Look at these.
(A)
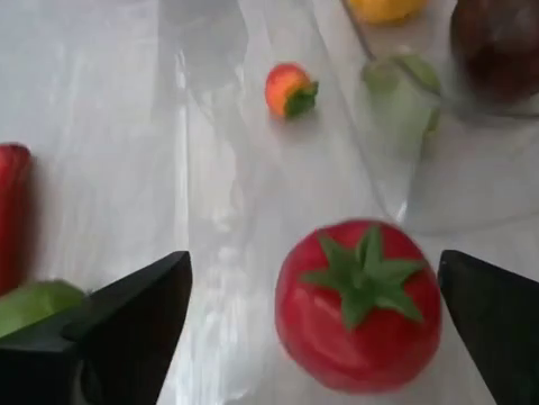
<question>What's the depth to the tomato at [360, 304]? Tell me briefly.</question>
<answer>Maybe 11.4 cm.</answer>
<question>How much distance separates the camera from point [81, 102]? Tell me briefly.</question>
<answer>Roughly 27.3 cm from the viewpoint.</answer>
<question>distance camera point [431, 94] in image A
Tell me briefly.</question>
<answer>That's 23.5 cm.</answer>
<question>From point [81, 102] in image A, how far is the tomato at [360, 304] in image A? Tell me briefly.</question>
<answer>~25.4 cm</answer>
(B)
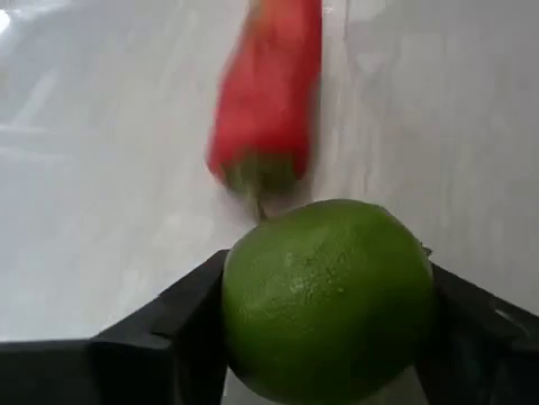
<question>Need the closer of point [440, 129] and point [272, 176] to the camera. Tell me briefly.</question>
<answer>The nearer one is point [272, 176].</answer>
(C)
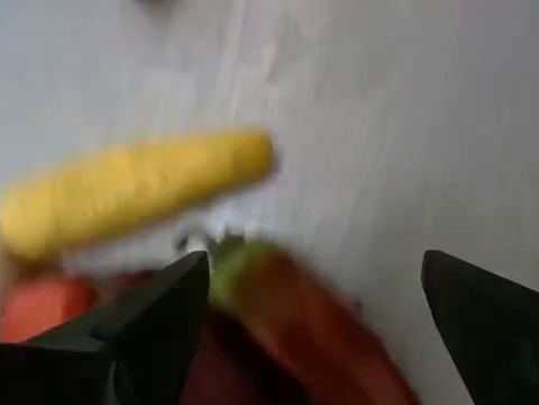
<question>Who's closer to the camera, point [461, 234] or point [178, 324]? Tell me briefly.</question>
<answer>That would be point [178, 324].</answer>
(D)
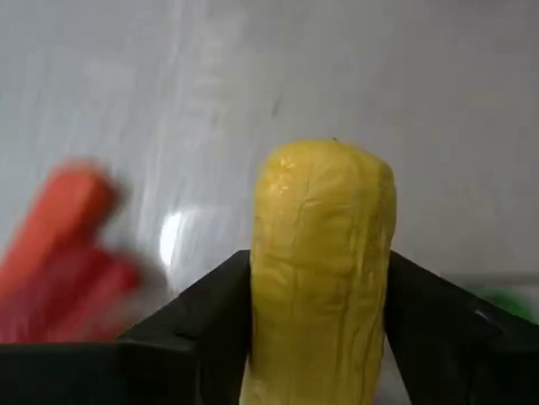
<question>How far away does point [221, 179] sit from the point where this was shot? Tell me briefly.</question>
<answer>Maybe 27.3 cm.</answer>
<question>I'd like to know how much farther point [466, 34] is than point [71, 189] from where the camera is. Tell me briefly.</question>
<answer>7.6 cm.</answer>
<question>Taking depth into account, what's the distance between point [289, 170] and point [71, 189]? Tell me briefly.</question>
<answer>I get 19.2 cm.</answer>
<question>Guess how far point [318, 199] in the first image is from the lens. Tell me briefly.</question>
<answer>21.0 cm, roughly.</answer>
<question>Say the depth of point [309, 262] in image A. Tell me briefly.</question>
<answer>Roughly 13.2 cm from the viewpoint.</answer>
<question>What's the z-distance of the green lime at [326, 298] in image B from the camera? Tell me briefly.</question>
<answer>The camera is 7.1 cm from the green lime at [326, 298] in image B.</answer>
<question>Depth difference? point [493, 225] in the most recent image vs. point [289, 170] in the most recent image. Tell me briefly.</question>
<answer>About 19.5 cm.</answer>
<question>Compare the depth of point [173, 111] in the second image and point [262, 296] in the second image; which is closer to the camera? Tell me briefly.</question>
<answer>Looks like point [262, 296] in the second image.</answer>
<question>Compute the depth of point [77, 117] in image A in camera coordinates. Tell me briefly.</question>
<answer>The depth is 26.7 cm.</answer>
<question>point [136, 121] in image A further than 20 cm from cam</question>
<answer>yes</answer>
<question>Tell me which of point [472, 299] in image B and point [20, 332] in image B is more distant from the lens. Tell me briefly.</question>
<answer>point [20, 332] in image B</answer>
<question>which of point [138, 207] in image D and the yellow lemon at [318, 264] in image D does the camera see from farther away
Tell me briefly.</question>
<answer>Looks like point [138, 207] in image D.</answer>
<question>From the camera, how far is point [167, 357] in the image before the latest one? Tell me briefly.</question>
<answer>Somewhere near 7.8 cm.</answer>
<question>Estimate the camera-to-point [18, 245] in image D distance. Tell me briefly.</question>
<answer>About 22.4 cm from the camera.</answer>
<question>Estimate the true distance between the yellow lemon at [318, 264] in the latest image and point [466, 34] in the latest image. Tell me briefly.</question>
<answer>Roughly 31.5 cm in a straight line.</answer>
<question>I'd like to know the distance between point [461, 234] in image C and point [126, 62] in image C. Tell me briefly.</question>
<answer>The distance is about 19.3 cm.</answer>
